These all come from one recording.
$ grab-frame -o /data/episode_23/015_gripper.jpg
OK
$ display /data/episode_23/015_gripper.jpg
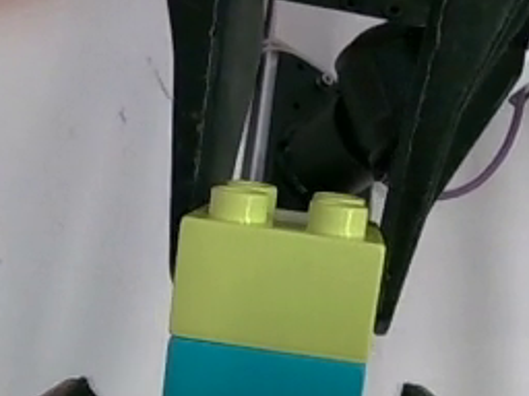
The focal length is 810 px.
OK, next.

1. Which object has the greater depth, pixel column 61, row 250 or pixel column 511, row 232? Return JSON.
{"answer": "pixel column 511, row 232"}
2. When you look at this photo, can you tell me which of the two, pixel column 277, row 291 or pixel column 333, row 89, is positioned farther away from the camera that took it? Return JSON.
{"answer": "pixel column 333, row 89"}
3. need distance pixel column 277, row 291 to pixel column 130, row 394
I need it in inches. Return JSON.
{"answer_in": 13.1}
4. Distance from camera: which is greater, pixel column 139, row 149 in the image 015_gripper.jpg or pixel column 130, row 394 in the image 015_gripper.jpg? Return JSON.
{"answer": "pixel column 139, row 149 in the image 015_gripper.jpg"}
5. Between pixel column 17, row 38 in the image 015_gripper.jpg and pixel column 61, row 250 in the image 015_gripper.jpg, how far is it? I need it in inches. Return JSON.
{"answer_in": 5.3}
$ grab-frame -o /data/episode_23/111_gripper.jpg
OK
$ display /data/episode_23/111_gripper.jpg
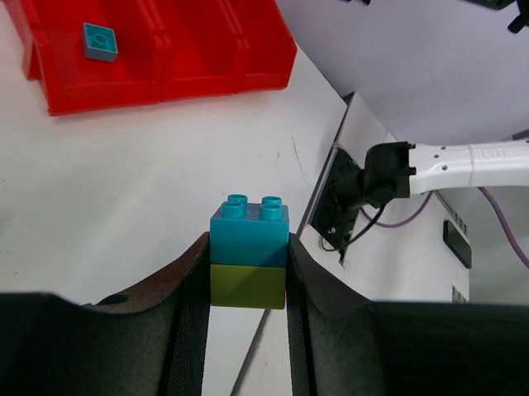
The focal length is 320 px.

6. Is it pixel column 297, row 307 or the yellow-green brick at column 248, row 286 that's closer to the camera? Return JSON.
{"answer": "pixel column 297, row 307"}
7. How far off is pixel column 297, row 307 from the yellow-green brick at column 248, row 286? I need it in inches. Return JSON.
{"answer_in": 1.5}
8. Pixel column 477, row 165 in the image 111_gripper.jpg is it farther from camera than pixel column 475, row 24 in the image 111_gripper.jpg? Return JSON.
{"answer": false}
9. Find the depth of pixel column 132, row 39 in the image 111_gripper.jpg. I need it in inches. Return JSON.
{"answer_in": 14.4}
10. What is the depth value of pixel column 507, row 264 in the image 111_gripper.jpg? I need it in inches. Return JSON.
{"answer_in": 43.1}
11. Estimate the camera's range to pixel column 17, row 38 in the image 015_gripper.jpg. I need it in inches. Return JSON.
{"answer_in": 19.4}
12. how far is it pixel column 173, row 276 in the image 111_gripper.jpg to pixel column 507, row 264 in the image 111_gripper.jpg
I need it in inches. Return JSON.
{"answer_in": 52.5}
